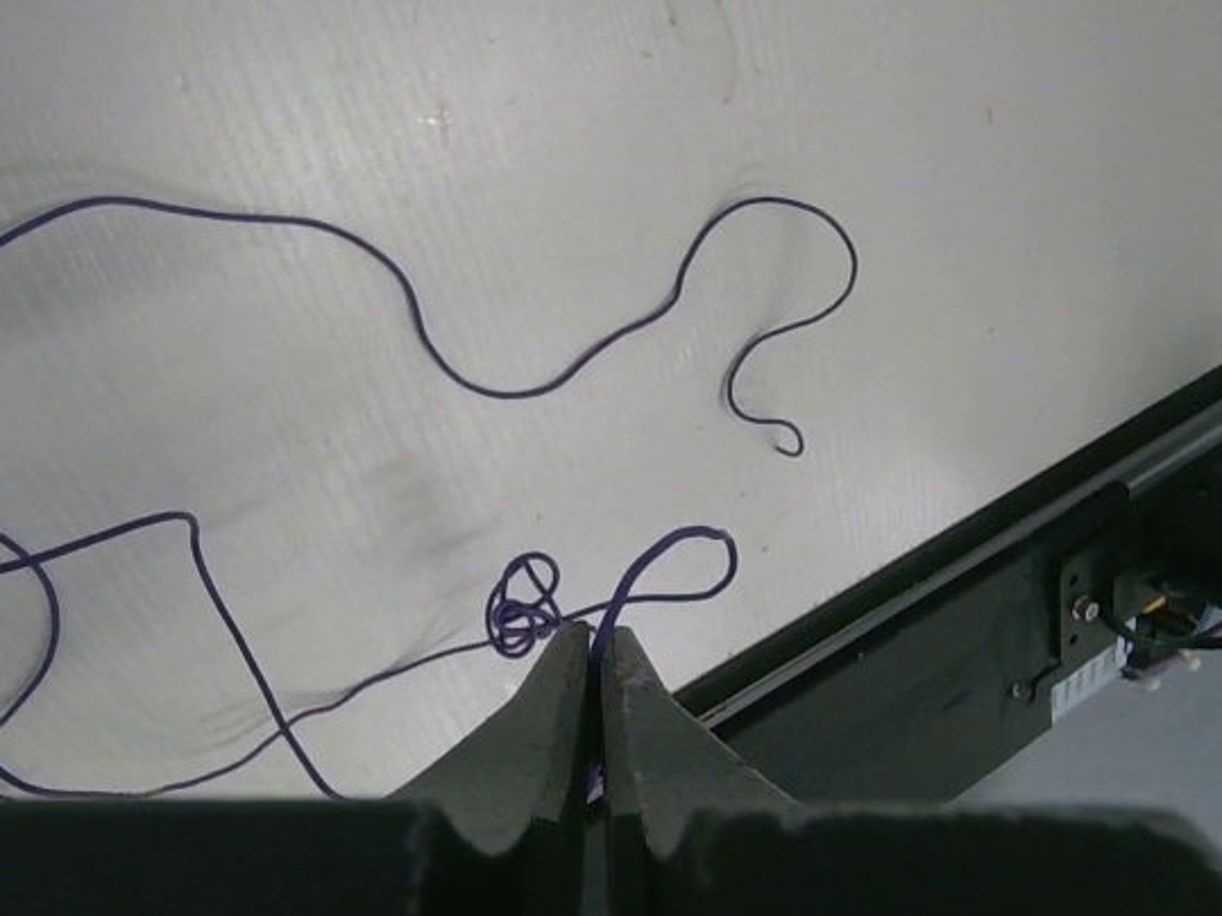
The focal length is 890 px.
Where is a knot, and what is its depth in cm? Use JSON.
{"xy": [515, 622], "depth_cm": 31.5}
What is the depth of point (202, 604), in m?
0.261
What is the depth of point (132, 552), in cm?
24.6
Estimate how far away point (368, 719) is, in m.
0.301
